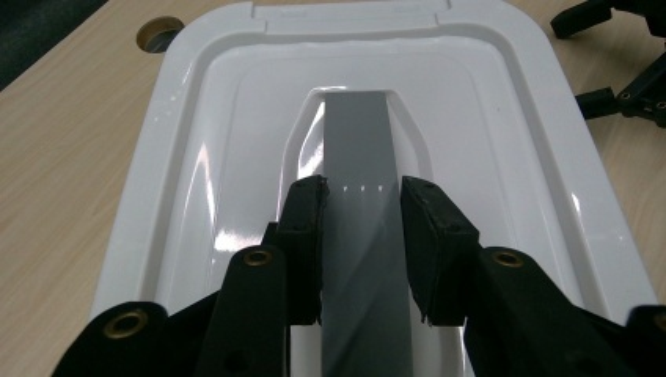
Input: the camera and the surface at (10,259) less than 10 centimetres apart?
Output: No.
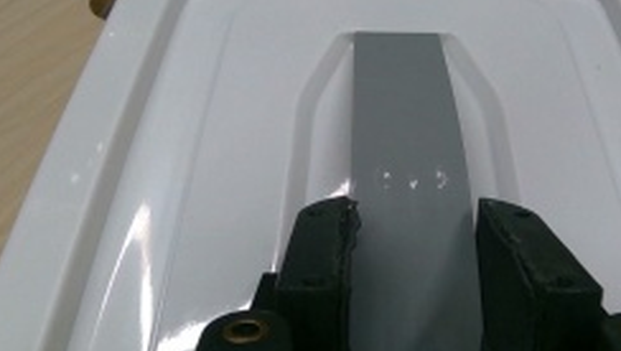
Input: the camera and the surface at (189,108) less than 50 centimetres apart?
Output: Yes.
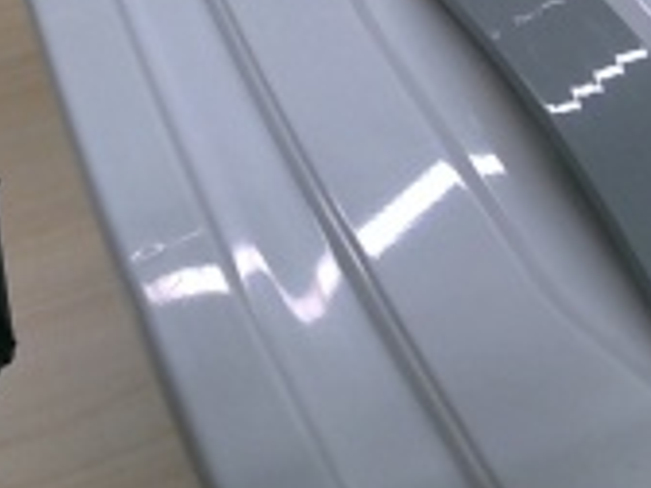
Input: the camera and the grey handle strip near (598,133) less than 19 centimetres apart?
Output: Yes.
